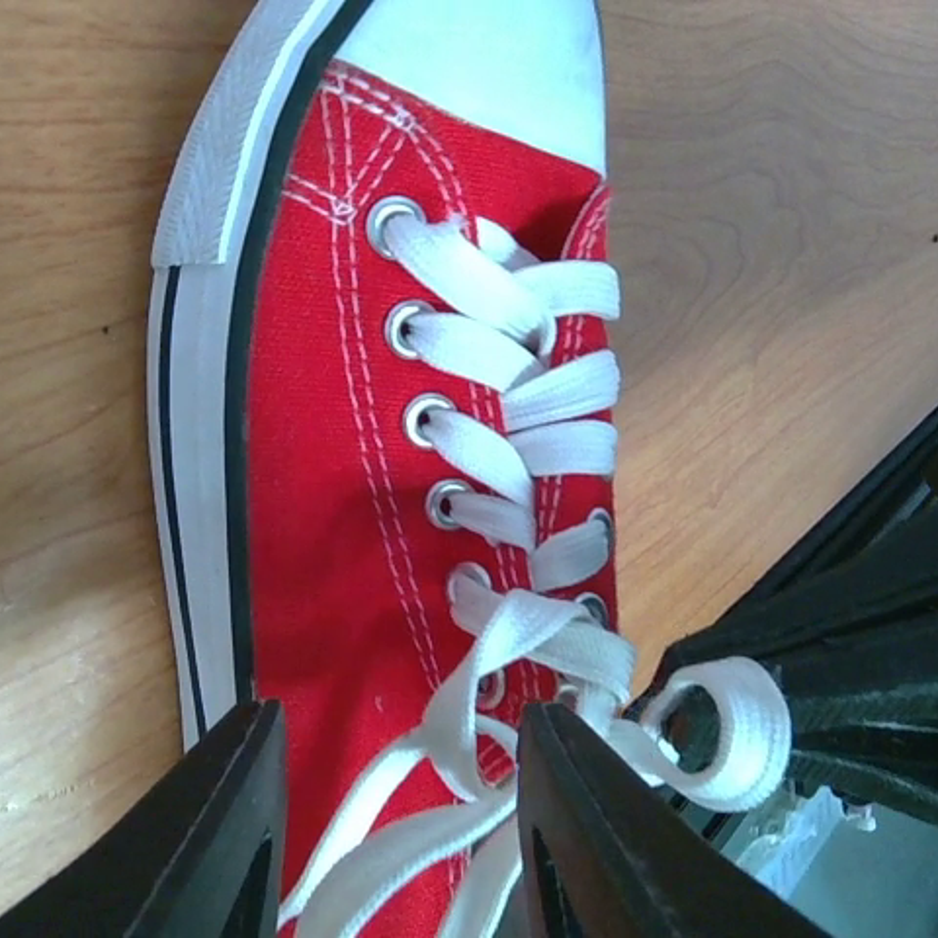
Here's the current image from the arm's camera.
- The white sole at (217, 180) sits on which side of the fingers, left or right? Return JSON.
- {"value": "left"}
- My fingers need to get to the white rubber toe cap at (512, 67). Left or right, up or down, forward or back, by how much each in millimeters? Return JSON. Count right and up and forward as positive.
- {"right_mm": 18, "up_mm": 80, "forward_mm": 75}
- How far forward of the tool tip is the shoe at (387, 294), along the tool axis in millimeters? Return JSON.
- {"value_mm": 55}
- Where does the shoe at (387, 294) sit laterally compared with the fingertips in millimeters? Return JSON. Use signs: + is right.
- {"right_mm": -3}
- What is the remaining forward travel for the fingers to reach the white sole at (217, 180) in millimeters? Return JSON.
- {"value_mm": 54}
